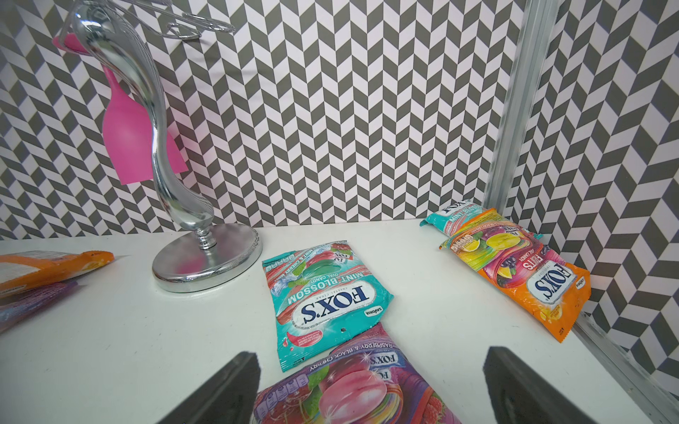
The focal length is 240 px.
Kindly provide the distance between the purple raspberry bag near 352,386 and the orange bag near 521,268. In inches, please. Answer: Close to 9.8in.
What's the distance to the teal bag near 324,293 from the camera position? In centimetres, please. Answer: It's roughly 29.0cm from the lens.
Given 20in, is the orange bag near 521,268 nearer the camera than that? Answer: yes
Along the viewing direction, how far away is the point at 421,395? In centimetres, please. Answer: That's 18.4cm.
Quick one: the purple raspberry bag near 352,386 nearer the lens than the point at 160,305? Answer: yes
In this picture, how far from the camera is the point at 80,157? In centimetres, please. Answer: 40.8cm or so.
